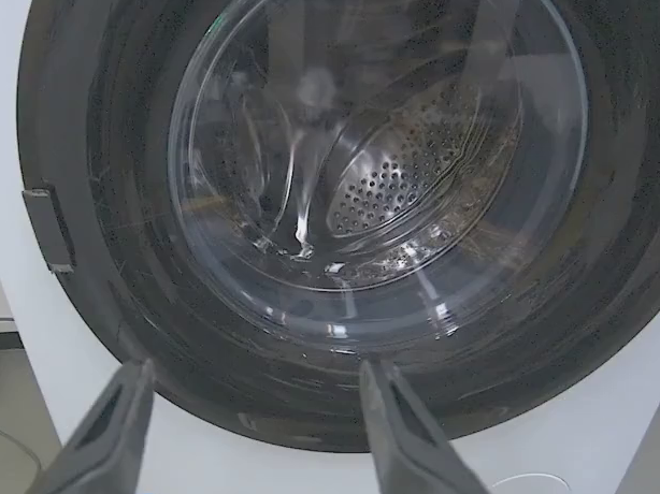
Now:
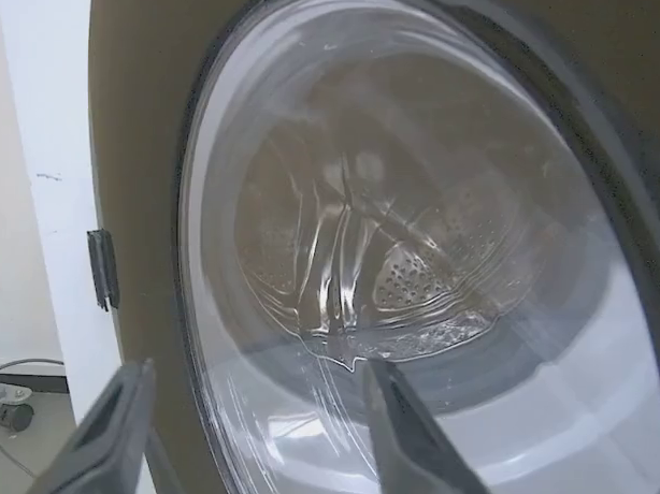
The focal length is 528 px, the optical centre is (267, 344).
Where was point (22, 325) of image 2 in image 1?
out of view
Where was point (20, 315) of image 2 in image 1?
out of view
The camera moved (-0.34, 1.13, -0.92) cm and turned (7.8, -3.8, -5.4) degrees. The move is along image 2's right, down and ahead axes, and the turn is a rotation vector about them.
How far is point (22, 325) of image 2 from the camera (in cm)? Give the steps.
Match in image 1: out of view, so can't triangulate
Depth ~ 108.8 cm
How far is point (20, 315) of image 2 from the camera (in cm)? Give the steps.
Match in image 1: out of view, so can't triangulate
Depth ~ 107.8 cm
